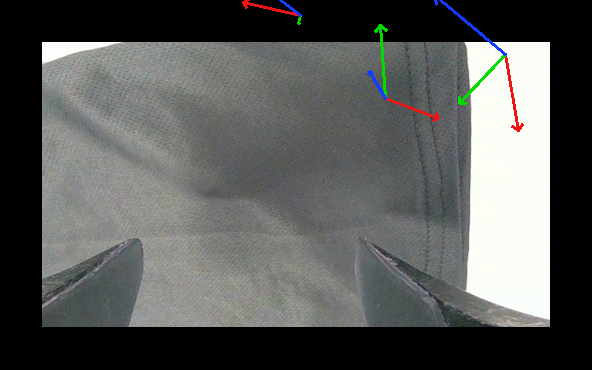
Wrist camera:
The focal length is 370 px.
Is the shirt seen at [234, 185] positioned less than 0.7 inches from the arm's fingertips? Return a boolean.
false
